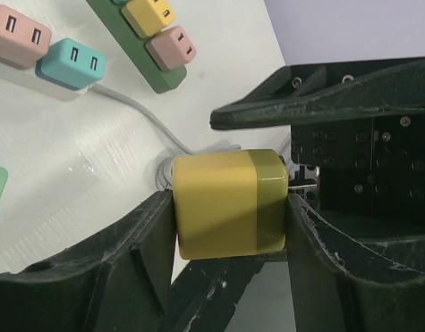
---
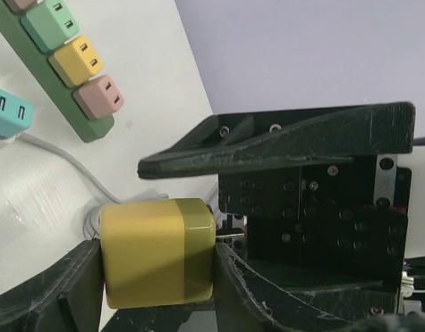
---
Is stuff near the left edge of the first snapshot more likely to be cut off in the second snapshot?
yes
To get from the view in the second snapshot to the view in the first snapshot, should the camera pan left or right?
left
